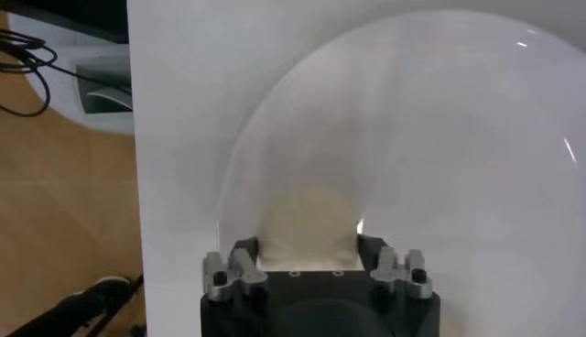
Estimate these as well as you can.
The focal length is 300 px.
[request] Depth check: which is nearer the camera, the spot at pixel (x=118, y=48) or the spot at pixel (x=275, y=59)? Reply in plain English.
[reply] From the camera's viewpoint, the closer of the spot at pixel (x=118, y=48) and the spot at pixel (x=275, y=59) is the spot at pixel (x=275, y=59).
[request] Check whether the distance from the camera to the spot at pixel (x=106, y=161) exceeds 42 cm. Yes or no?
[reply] Yes.
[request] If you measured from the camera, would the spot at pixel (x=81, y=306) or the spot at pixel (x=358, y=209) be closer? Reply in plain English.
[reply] Of the spot at pixel (x=81, y=306) and the spot at pixel (x=358, y=209), nearest the camera position is the spot at pixel (x=358, y=209).
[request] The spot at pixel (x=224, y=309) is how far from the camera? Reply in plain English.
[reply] From the lens, the spot at pixel (x=224, y=309) is about 14 cm away.
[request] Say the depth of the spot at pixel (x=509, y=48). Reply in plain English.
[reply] In this image, the depth of the spot at pixel (x=509, y=48) is roughly 20 cm.
